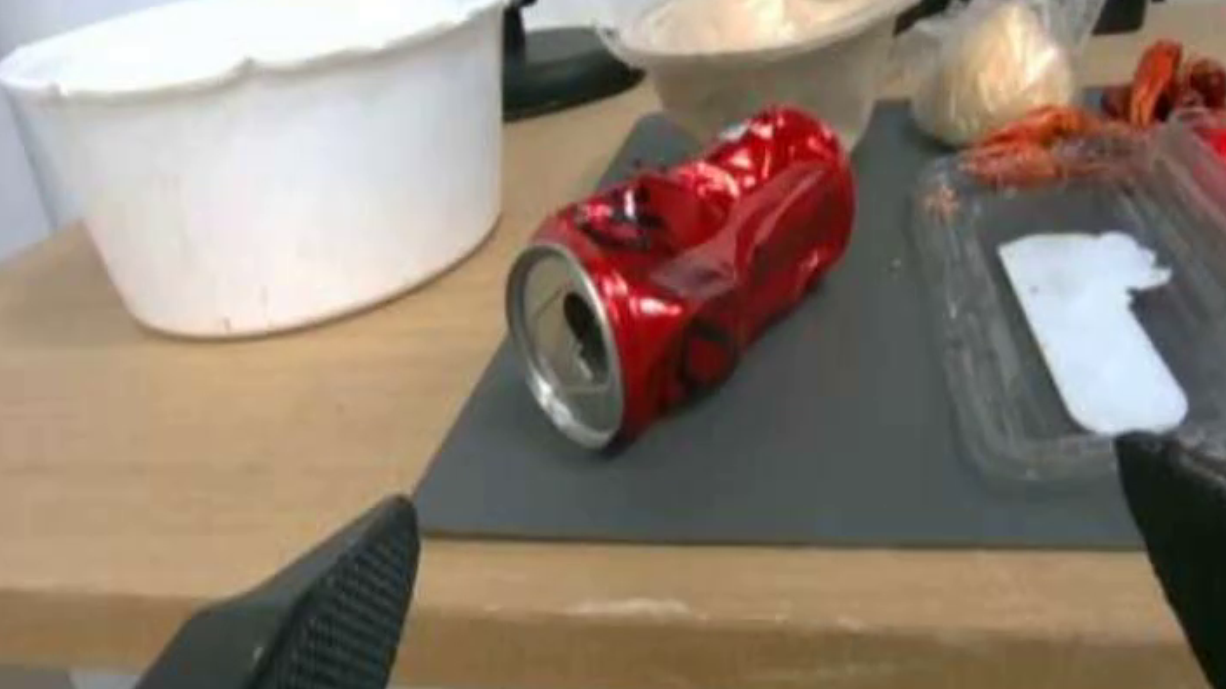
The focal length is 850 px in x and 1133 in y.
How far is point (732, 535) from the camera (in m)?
0.250
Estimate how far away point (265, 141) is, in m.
0.341
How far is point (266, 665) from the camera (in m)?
0.082
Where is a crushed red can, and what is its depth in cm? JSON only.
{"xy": [649, 282], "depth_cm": 26.7}
